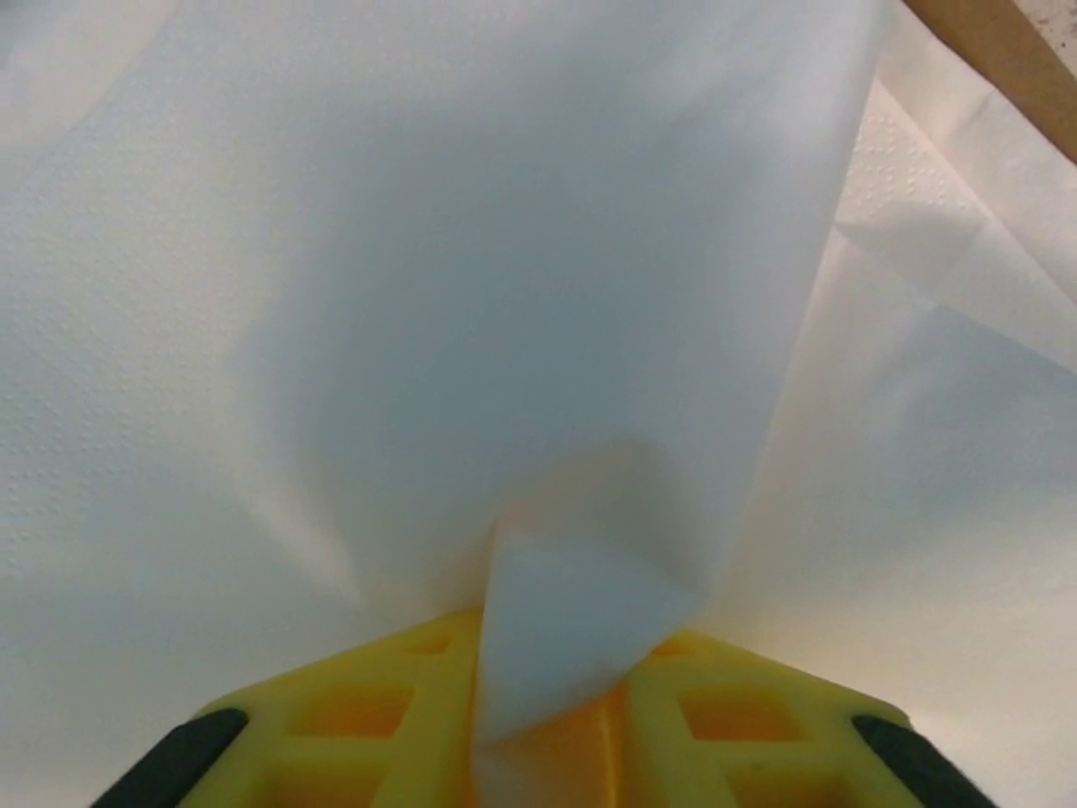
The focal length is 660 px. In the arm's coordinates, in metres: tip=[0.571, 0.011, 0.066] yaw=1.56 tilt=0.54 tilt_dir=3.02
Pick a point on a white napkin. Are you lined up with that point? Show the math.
White napkin: pixel (233, 505)
Going straight down, the gripper lands at: (547, 643)
Offset right in the image ≈ -0.045 m
Offset up in the image ≈ 0.020 m
Image right, in the arm's axes = (cos(yaw), sin(yaw)) = (cos(1.56), sin(1.56)) = (0.011, 1.000)
Image up, in the arm's axes = (-sin(yaw), cos(yaw)) = (-1.000, 0.011)
Move = offset right × image right + offset up × image up = -0.045 × (0.011, 1.000) + 0.020 × (-1.000, 0.011) = (-0.020, -0.045) m
New position = tip + move = (0.571, 0.011) + (-0.020, -0.045) = (0.551, -0.034) m
Length of the move = √((-0.020)² + (-0.045)²) = 0.049 m
Lined up (within 0.02 m)? 0.049 ≥ 0.02, so no
